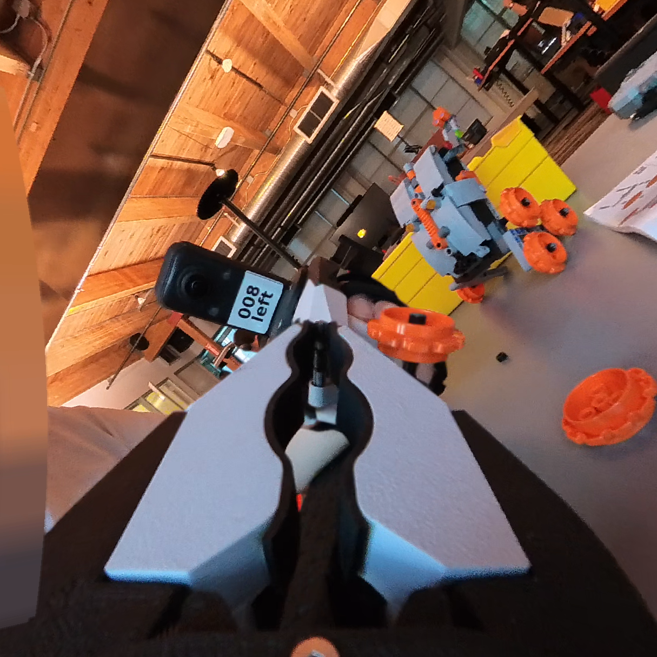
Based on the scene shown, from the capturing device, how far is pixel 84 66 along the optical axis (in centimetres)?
288.1

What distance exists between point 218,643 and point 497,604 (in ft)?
0.123

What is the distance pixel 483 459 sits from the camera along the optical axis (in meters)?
0.081

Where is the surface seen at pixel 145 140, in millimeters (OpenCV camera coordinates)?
(-1205, -1204, 2969)

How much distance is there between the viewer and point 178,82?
9.287 ft

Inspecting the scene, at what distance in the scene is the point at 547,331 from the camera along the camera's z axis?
0.306 meters

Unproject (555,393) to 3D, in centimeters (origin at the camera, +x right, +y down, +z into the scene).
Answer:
(12.5, 3.8, 23.9)

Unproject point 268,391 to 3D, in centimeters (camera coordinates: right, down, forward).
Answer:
(-1.4, 1.6, 10.0)

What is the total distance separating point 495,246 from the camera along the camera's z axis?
0.399m

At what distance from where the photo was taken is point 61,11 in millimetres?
2796

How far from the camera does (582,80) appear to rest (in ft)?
16.746

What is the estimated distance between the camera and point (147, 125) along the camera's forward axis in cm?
293.8

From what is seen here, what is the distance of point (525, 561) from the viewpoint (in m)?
0.063
